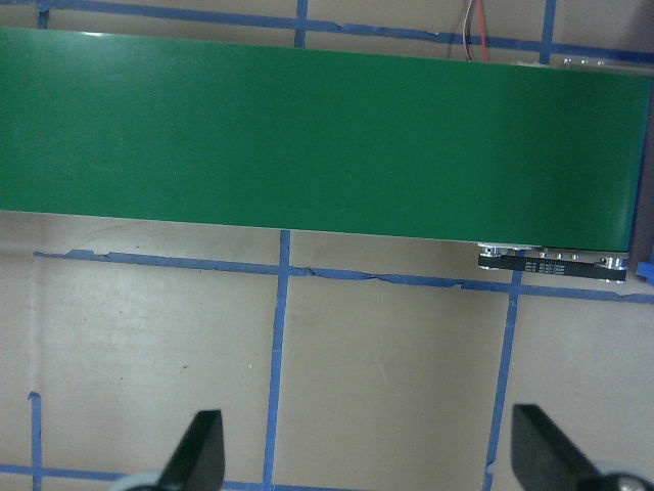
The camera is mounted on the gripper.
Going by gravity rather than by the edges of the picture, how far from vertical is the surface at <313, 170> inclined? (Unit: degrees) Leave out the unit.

88

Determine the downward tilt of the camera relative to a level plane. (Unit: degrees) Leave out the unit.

83

